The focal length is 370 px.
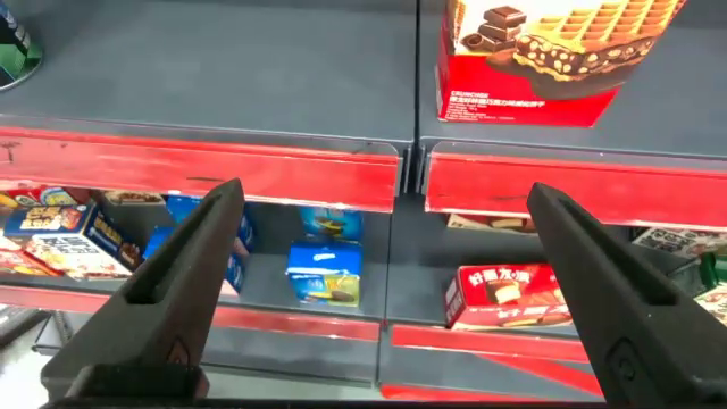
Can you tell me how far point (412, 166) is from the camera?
0.243 m

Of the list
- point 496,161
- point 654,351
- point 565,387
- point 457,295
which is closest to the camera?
point 654,351

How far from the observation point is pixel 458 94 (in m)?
0.216

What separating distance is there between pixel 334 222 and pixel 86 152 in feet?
1.121

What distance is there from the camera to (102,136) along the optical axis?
24.5 centimetres

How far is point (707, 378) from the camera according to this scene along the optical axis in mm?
62

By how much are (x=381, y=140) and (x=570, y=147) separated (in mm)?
114

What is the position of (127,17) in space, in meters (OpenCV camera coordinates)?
(-0.194, -0.154, 0.306)

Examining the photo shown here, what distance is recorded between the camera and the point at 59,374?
0.205 ft

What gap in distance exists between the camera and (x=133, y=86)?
26.3 cm

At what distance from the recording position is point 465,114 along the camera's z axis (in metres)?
0.227

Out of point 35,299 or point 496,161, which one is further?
point 35,299

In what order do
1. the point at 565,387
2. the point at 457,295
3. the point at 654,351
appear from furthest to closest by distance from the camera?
the point at 565,387, the point at 457,295, the point at 654,351

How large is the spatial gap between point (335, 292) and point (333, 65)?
0.348m

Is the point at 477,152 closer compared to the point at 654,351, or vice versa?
the point at 654,351

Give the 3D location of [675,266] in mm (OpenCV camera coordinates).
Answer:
(437, 88, 511)

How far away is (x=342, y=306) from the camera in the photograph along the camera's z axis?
1.867ft

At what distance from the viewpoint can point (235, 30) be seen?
0.294m

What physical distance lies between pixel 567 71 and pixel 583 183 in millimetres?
71

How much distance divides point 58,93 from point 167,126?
94 millimetres

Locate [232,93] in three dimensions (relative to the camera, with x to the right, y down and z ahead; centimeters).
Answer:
(-9.0, -7.6, 25.7)

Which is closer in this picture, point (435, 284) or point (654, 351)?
point (654, 351)

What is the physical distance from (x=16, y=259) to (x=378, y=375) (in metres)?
0.662
